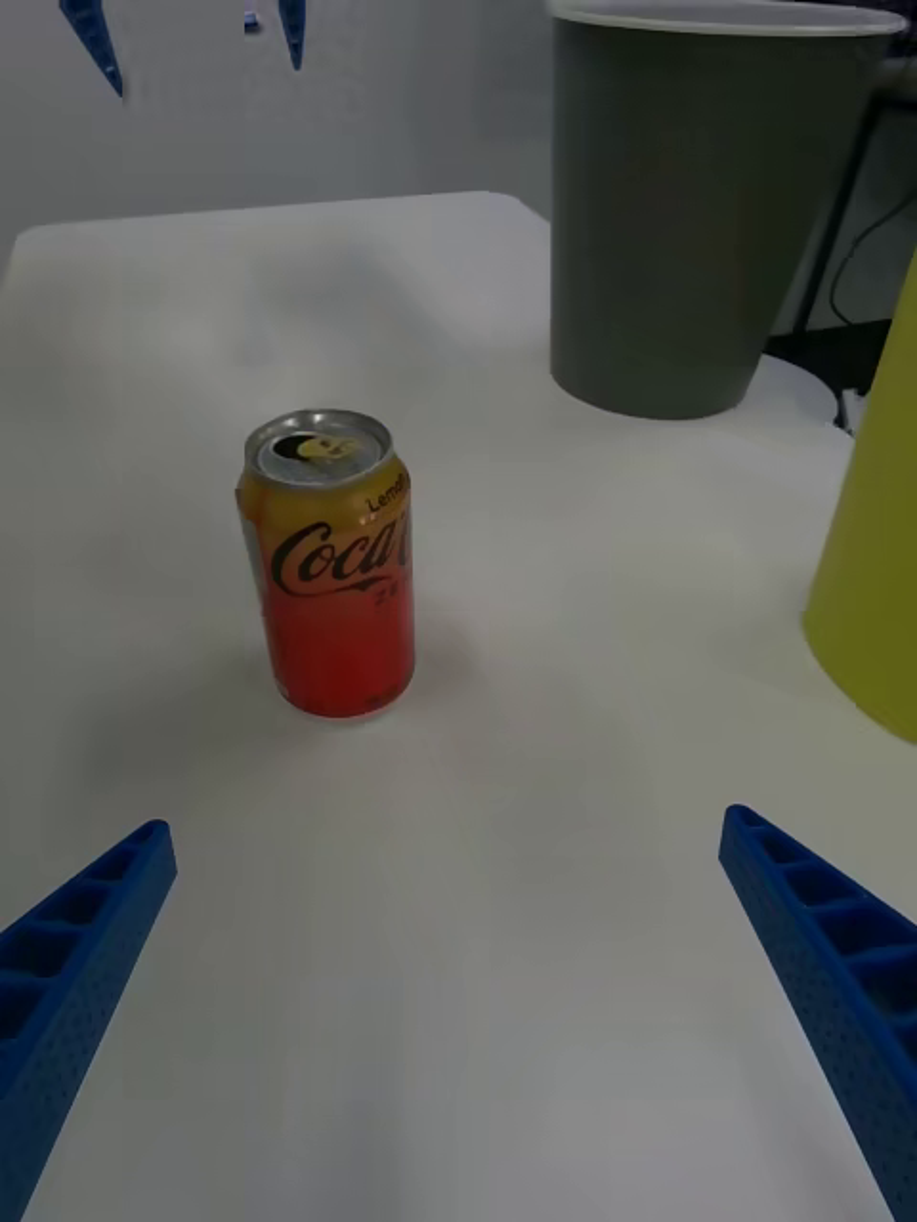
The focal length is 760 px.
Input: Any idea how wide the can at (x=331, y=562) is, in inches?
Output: 2.4 inches
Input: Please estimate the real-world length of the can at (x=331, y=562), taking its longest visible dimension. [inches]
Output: 5.1 inches
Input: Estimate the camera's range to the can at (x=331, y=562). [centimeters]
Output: 26.9 centimeters
